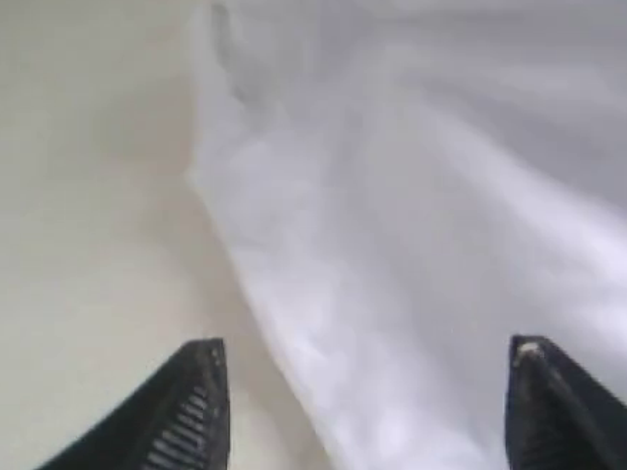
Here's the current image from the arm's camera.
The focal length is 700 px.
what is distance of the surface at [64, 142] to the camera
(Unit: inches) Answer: The surface at [64, 142] sits about 11.4 in away.
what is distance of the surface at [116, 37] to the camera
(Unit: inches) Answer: The surface at [116, 37] sits about 11.6 in away.
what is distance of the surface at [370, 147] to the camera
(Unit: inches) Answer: The surface at [370, 147] sits about 9.3 in away.
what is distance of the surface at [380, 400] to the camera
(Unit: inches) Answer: The surface at [380, 400] sits about 8.5 in away.
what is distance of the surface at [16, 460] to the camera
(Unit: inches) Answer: The surface at [16, 460] sits about 10.4 in away.
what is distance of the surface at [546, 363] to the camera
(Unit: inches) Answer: The surface at [546, 363] sits about 4.1 in away.
